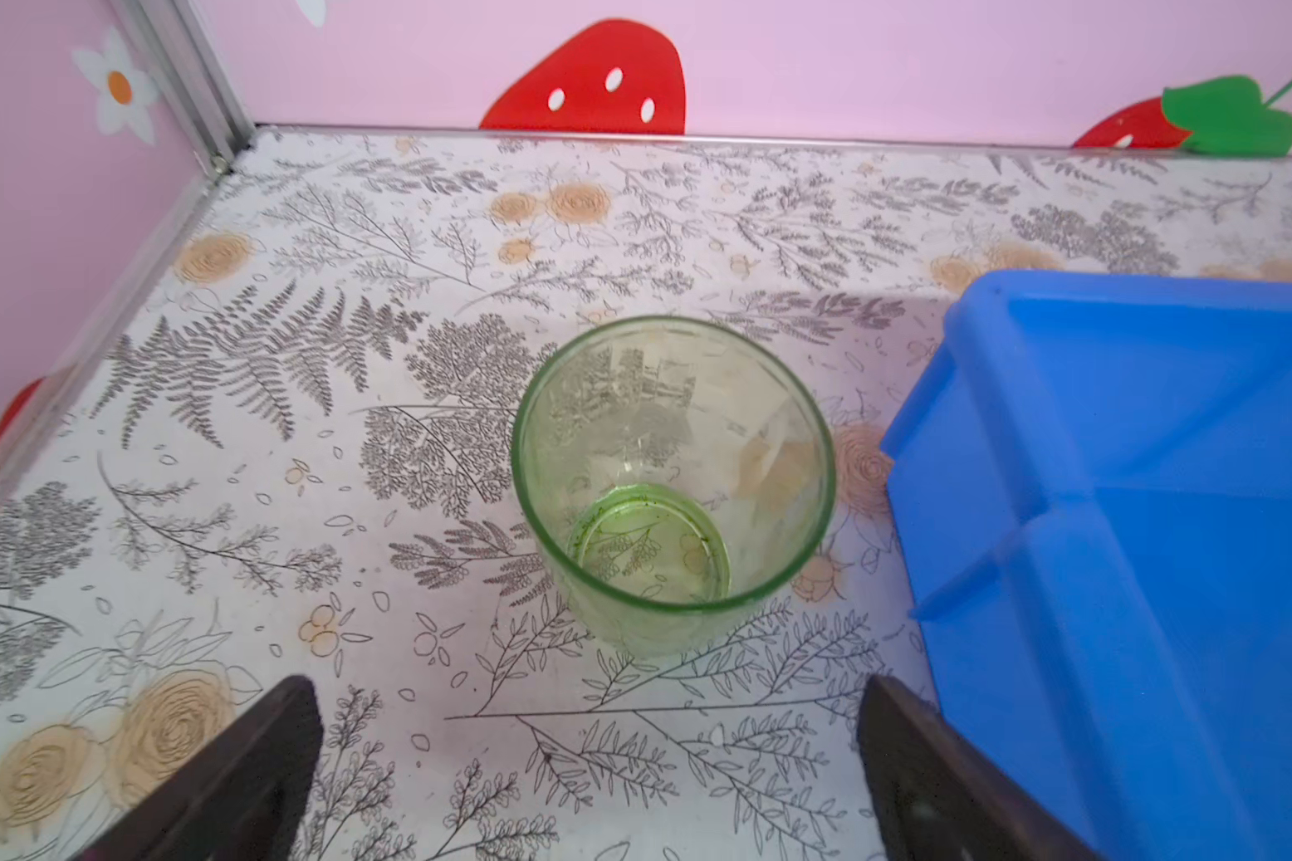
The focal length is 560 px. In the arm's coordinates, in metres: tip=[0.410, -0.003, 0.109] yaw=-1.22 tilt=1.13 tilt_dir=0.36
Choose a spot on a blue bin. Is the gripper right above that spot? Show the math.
Blue bin: pixel (1149, 443)
Where the gripper would land: (595, 783)
Offset right in the image ≈ 0.210 m
Offset up in the image ≈ 0.094 m
Image right, in the arm's axes = (cos(yaw), sin(yaw)) = (cos(-1.22), sin(-1.22)) = (0.344, -0.939)
Image up, in the arm's axes = (-sin(yaw), cos(yaw)) = (0.939, 0.344)
Move = offset right × image right + offset up × image up = 0.210 × (0.344, -0.939) + 0.094 × (0.939, 0.344) = (0.161, -0.165) m
Target = tip + move = (0.410, -0.003) + (0.161, -0.165) = (0.571, -0.168) m
Distance to move = √(0.161² + (-0.165)²) = 0.231 m
Lined up (within 0.02 m)? 0.231 ≥ 0.02, so no
